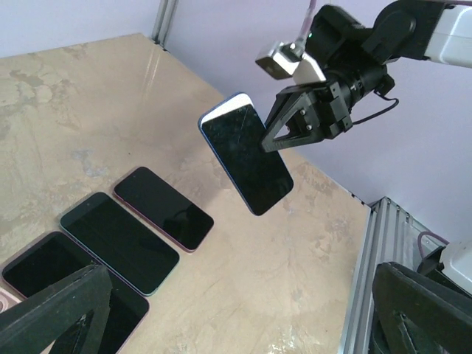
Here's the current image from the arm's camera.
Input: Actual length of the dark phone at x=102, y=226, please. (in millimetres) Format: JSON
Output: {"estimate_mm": 145}
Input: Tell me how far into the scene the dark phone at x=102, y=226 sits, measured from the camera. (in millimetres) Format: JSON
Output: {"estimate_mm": 363}
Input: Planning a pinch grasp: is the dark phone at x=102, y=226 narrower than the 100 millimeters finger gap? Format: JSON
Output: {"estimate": true}
